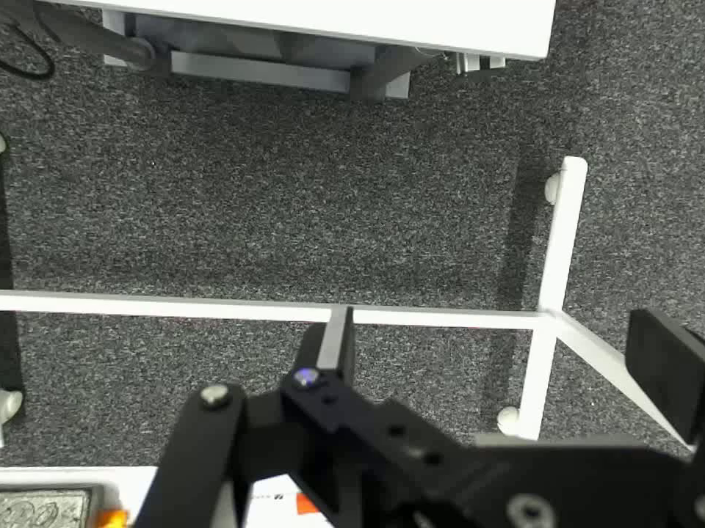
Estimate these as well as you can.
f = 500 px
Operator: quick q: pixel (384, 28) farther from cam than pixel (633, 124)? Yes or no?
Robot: no
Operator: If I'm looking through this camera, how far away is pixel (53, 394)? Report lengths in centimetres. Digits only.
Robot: 126.8
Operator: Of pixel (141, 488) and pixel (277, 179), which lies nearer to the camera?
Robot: pixel (141, 488)
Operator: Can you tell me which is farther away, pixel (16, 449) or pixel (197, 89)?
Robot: pixel (16, 449)
